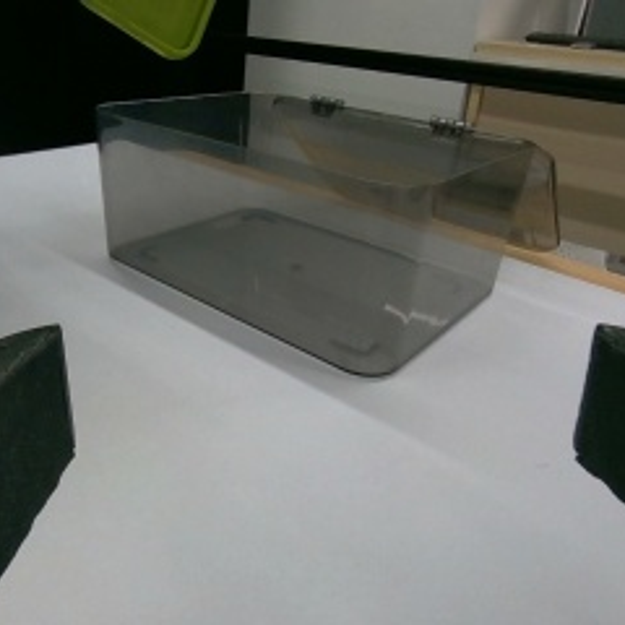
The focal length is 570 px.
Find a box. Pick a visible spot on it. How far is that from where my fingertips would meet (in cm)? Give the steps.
Where the fingertips would meet: at (320, 344), depth ≈ 11.2 cm
Box: at (316, 212), depth ≈ 26.1 cm
Forward = object depth - fingertip depth = 26.1 - 11.2 = 14.9 cm
Right of the fingertips ≈ 1.0 cm
Down from the fingertips ≈ -5.2 cm
Distance = √(forward² + right² + down²) = √(14.9² + 1.0² + (-5.2)²) = 15.8 cm
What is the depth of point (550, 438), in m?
0.249
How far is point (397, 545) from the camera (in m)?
0.193
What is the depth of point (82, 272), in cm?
36.8
